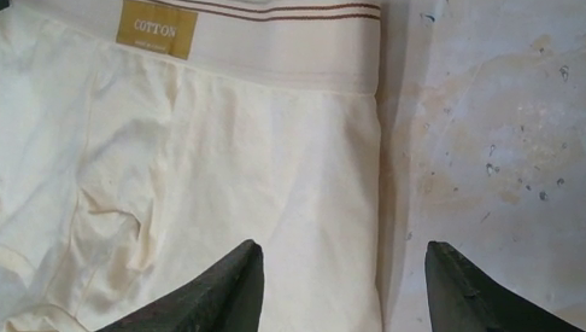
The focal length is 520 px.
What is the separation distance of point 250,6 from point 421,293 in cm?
14.8

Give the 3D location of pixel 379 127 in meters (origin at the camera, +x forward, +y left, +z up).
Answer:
(0.206, -0.035, 0.015)

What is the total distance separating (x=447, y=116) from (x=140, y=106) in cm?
17.2

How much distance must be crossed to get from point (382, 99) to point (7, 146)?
0.288 m

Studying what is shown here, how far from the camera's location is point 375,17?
0.190 m

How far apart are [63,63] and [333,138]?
0.203 meters

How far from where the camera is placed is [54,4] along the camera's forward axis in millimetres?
336

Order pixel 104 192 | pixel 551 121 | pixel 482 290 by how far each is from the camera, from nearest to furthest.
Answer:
pixel 482 290, pixel 551 121, pixel 104 192

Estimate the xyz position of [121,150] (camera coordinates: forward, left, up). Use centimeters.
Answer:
(30.1, 9.3, 0.8)

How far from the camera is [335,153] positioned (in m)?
0.212

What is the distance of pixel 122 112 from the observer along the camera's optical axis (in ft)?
0.986

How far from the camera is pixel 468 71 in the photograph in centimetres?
18.4

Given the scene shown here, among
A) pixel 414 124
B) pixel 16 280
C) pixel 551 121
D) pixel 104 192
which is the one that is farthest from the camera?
pixel 16 280

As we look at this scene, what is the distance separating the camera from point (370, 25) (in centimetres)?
19.0

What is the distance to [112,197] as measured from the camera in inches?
12.20

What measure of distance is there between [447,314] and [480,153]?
8.8 centimetres

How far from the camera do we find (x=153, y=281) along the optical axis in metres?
0.284

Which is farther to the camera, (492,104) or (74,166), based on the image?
(74,166)

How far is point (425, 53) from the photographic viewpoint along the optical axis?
7.65 inches

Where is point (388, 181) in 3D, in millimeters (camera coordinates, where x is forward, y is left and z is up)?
(208, -39, -6)

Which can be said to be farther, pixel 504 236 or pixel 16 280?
pixel 16 280

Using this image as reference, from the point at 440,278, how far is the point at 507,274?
0.246ft

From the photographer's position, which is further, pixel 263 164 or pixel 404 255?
pixel 263 164
